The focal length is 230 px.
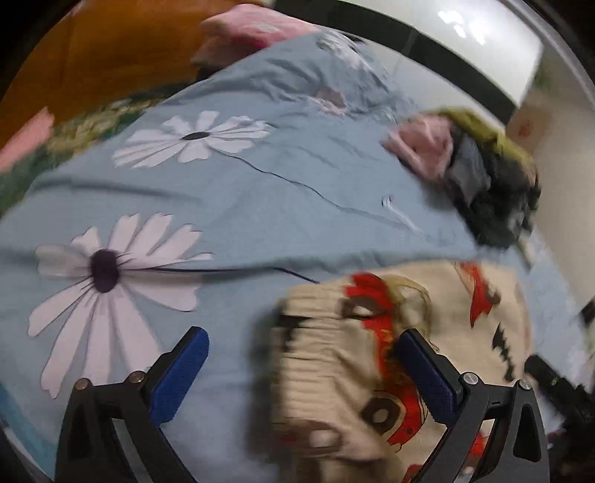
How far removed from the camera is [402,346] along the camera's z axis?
0.330 ft

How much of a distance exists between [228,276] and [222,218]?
0.07 m

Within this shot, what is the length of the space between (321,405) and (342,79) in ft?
2.22

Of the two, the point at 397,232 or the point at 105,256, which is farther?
the point at 397,232

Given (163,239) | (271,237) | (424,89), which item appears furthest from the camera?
(424,89)

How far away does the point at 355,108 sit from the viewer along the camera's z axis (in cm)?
55.9

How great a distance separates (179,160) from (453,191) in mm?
437

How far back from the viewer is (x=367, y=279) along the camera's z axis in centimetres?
12.5

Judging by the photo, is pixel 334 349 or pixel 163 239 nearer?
pixel 334 349

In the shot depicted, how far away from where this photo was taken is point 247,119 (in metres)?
0.36

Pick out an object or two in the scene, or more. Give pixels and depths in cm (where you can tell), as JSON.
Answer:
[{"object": "white wardrobe", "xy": [464, 48]}, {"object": "bed", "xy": [347, 167], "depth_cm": 33.1}]

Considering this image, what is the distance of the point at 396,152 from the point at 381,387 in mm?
447

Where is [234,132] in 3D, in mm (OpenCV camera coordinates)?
(-109, -208, 315)

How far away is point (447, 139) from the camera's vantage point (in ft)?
1.10

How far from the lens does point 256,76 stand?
35.1 cm

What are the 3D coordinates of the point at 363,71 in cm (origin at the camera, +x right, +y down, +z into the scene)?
(18.1, -56.5, 48.4)

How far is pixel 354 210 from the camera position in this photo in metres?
0.26

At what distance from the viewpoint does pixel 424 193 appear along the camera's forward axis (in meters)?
0.37
